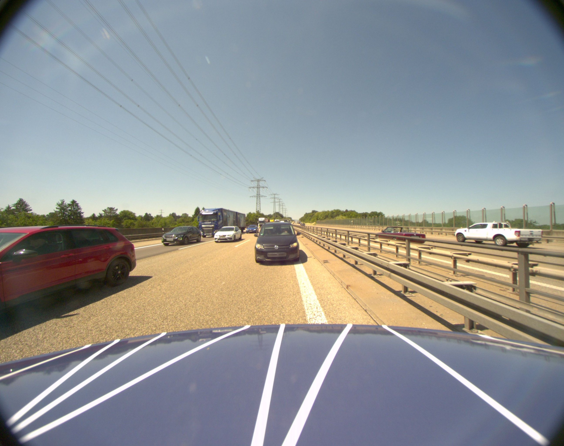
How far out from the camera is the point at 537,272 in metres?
3.77

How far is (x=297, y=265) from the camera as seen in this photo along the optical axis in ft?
25.6

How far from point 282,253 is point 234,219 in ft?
90.0

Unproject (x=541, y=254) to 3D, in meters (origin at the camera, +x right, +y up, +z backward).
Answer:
(14.52, -1.64, -11.12)

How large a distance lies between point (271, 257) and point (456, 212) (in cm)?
3218

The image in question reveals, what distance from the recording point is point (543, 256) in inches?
409

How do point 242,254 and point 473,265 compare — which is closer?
point 473,265

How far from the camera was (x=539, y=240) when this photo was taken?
40.9 feet

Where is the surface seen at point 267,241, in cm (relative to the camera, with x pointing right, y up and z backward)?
(-60, -64, -773)

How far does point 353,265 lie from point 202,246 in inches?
501

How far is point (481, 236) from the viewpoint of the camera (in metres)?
16.0

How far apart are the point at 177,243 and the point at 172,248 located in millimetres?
845

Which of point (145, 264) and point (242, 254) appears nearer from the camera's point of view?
point (145, 264)

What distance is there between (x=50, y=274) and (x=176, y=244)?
12.5 meters

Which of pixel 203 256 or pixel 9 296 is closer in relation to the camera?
pixel 9 296

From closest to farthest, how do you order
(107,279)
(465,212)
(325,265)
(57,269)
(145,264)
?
(57,269) < (107,279) < (325,265) < (145,264) < (465,212)

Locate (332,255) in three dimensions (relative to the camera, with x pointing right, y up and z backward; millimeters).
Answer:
(2246, -1399, -9010)

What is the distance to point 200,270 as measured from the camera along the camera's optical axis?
742 cm

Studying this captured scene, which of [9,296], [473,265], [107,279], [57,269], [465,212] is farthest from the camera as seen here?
[465,212]

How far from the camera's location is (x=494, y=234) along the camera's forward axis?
1502cm

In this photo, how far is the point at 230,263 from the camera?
8.49 meters

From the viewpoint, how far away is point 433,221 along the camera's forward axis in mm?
31731

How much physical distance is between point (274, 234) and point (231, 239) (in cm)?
802
